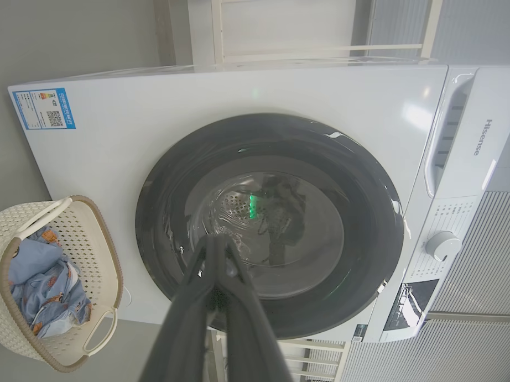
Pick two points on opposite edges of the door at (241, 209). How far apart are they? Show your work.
Actual span ≈ 44.6 cm
Edge pixels: (147, 176), (395, 264)
Span in pixels = √((395 − 147)² + (264 − 176)²) = 263 px
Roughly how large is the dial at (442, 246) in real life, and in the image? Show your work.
Actual span ≈ 5.2 cm
Edge pixels: (434, 258), (452, 233)
Span in pixels = √((452 − 434)² + (258 − 233)²) = 31 px
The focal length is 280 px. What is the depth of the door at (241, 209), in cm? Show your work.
Depth = focal length × actual span ÷ span in pixels = 280 × 44.6 ÷ 263 = 47.5 cm
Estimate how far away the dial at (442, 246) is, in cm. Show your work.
Depth = focal length × actual span ÷ span in pixels = 280 × 5.2 ÷ 31 = 47.0 cm
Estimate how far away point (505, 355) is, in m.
1.469
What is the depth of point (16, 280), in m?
0.445
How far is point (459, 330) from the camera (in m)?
1.442
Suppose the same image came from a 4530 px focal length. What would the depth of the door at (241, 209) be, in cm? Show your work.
Depth = focal length × actual span ÷ span in pixels = 4530 × 44.6 ÷ 263 = 768.2 cm
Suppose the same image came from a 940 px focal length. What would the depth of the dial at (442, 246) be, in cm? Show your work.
Depth = focal length × actual span ÷ span in pixels = 940 × 5.2 ÷ 31 = 157.7 cm
